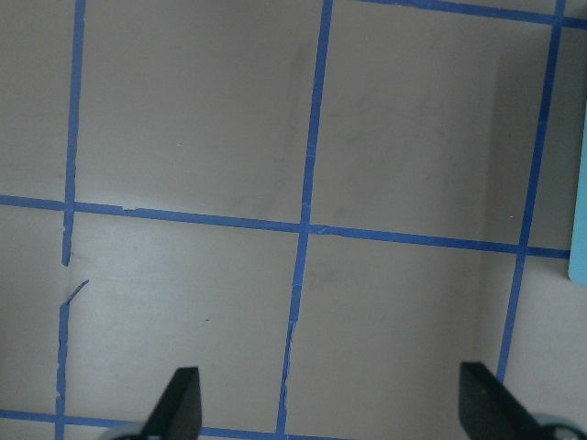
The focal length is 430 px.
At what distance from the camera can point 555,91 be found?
0.445 meters

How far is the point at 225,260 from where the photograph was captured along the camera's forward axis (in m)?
0.458

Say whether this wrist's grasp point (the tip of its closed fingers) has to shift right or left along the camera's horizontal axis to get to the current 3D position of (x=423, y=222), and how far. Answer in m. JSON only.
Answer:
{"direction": "right", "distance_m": 0.126}

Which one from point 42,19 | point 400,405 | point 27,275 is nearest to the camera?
point 42,19

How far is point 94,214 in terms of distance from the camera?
1.471ft

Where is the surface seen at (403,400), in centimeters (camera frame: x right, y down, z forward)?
(12.2, 20.4, 48.4)

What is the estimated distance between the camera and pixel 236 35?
43.0 centimetres

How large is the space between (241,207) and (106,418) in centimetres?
28.4

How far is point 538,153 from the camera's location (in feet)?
1.484

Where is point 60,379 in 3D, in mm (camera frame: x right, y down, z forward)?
(-259, 176, 470)

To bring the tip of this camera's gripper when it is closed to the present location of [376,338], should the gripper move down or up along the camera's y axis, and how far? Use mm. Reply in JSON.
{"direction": "down", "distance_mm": 74}

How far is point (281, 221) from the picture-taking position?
455mm

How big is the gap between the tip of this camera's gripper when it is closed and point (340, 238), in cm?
30.3

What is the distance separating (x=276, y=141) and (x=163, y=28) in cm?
15.8

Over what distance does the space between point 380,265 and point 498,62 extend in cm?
24.4

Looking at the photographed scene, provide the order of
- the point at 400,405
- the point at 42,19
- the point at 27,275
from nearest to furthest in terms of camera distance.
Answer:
1. the point at 42,19
2. the point at 27,275
3. the point at 400,405

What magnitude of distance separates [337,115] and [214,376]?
1.031 feet

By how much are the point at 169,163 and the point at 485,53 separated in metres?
0.346

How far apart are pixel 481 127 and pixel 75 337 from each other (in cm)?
49.0

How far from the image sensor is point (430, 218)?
0.458 m

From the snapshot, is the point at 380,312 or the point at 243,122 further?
the point at 380,312

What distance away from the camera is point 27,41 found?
1.395ft

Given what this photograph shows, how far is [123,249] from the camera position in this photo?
0.454 metres

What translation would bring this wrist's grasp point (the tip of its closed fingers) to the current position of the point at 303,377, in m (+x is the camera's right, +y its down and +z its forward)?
(-0.003, 0.118, 0.317)

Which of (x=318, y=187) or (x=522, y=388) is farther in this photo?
(x=522, y=388)

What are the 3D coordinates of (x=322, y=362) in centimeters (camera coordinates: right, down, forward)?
(3.0, 15.9, 47.5)
